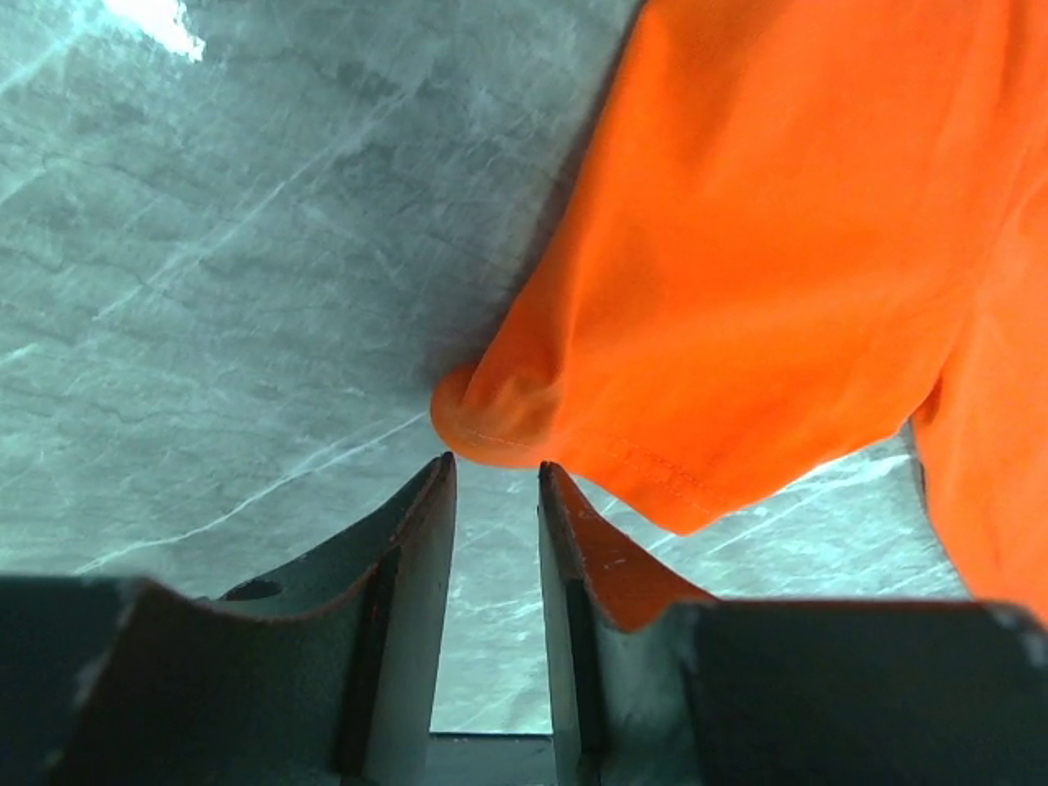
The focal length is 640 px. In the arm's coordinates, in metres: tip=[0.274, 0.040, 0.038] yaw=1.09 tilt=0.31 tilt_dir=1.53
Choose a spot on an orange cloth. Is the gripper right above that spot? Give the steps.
Orange cloth: at (795, 262)
Where the gripper would land: (480, 423)
Gap right in the picture ≈ 0.082 m
Gap up in the picture ≈ 0.031 m
Picture right, in the arm's axes = (cos(yaw), sin(yaw)) = (cos(1.09), sin(1.09)) = (0.462, 0.887)
Picture up, in the arm's axes = (-sin(yaw), cos(yaw)) = (-0.887, 0.462)
Move = gap right · picture right + gap up · picture up = 0.082 · (0.462, 0.887) + 0.031 · (-0.887, 0.462) = (0.010, 0.087) m
Goal = tip + move = (0.274, 0.040) + (0.010, 0.087) = (0.284, 0.127) m
Length of the move = √(0.010² + 0.087²) = 0.088 m
Lined up (within 0.02 m)? 0.088 ≥ 0.02, so no
